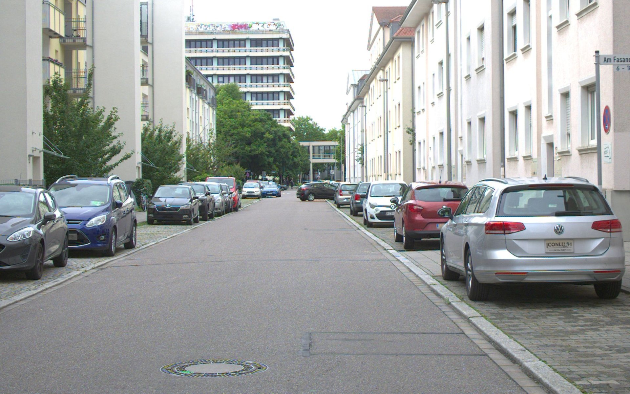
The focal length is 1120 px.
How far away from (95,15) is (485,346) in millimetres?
62276

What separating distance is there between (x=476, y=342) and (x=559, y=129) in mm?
20182

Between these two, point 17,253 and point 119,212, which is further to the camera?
point 119,212

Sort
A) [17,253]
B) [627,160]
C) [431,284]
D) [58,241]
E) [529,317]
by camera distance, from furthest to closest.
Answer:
[627,160] → [58,241] → [17,253] → [431,284] → [529,317]

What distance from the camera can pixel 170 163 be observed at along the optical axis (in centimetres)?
6971

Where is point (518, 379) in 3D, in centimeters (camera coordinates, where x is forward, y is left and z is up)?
(847, -155, -139)

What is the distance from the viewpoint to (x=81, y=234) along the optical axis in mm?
22625

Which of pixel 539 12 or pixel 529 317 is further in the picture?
pixel 539 12

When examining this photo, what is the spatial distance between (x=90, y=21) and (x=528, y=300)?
5654cm

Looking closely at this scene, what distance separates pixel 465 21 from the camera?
44.5 metres

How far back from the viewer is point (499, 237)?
12581mm

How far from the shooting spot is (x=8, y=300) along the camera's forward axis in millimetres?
14220

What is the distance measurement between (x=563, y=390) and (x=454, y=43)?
4067 centimetres

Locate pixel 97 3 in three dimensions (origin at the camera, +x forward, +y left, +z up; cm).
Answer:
(6059, 1163, 1016)

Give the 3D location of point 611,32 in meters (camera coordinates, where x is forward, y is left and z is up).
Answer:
(23.78, -6.31, 3.36)

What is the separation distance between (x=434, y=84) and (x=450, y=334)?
165 ft

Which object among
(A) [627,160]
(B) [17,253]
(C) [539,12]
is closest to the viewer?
(B) [17,253]

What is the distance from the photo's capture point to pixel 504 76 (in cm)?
3562

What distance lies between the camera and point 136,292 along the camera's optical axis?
15.0 meters

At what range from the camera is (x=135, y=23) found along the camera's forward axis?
6066cm

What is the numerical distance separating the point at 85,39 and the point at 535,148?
3472 cm

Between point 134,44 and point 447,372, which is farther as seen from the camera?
point 134,44

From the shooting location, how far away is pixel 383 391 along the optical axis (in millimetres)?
7991
